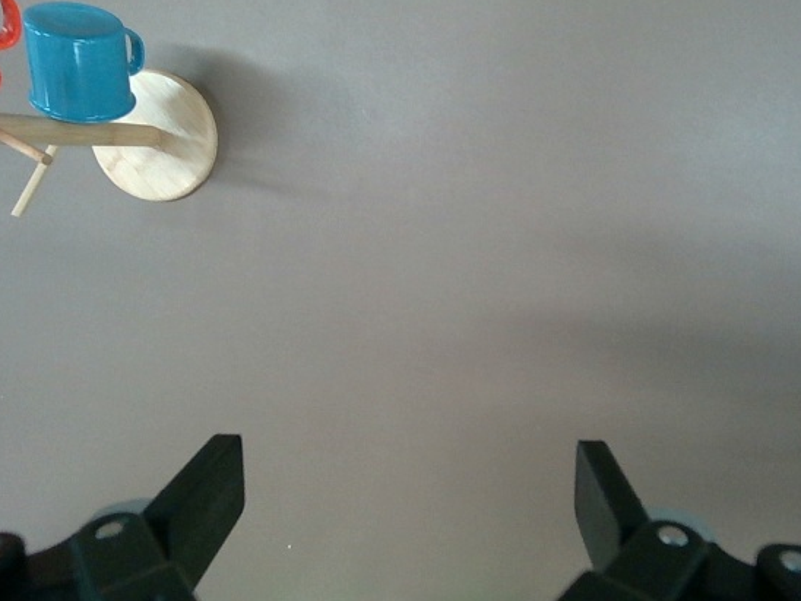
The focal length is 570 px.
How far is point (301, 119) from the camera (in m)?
0.566
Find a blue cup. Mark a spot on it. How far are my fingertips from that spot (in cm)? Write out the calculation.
Where the fingertips would meet: pixel (410, 472), depth ≈ 16.4 cm
Blue cup: pixel (82, 65), depth ≈ 42.4 cm
Forward = object depth - fingertip depth = 42.4 - 16.4 = 26.0 cm
Right of the fingertips ≈ -26.4 cm
Down from the fingertips ≈ -20.8 cm
Distance = sqrt(forward^2 + right^2 + down^2) = sqrt(26.0^2 + (-26.4)^2 + (-20.8)^2) = 42.5 cm
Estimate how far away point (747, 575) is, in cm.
10.1
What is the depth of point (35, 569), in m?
0.101
